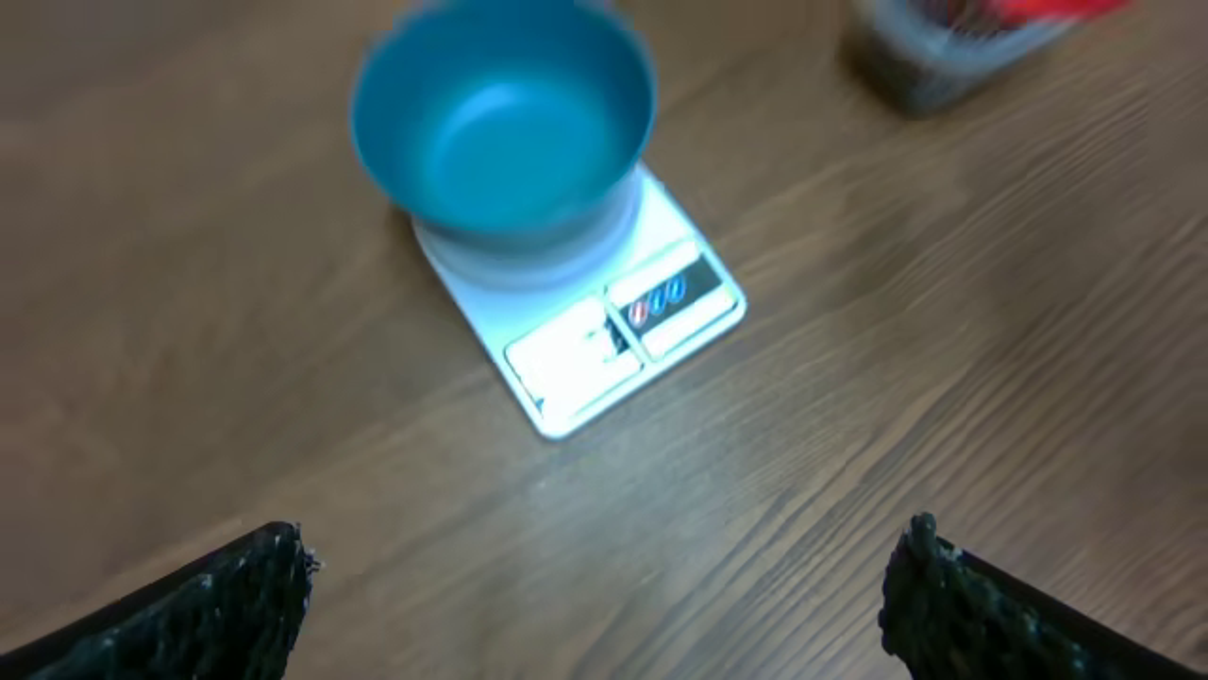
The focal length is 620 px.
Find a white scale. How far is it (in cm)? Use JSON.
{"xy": [589, 312], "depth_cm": 37.8}
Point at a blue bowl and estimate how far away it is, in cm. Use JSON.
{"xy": [504, 93], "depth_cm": 40.6}
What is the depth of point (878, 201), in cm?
42.9
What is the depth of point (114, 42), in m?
0.487
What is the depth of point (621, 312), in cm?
37.9
